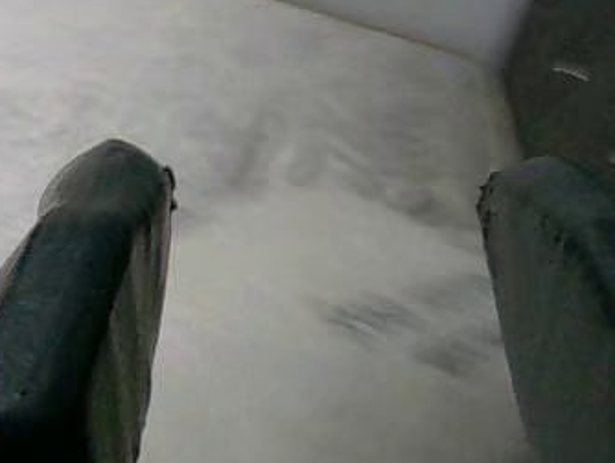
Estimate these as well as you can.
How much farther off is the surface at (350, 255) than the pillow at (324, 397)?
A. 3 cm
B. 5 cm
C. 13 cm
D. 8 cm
C. 13 cm
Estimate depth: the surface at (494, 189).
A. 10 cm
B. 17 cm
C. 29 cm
A. 10 cm
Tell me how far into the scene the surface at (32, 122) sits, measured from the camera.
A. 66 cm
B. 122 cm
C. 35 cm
A. 66 cm
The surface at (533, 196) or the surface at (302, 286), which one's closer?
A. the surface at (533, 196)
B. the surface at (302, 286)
A. the surface at (533, 196)
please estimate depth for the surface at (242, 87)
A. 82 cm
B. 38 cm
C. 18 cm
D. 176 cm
A. 82 cm
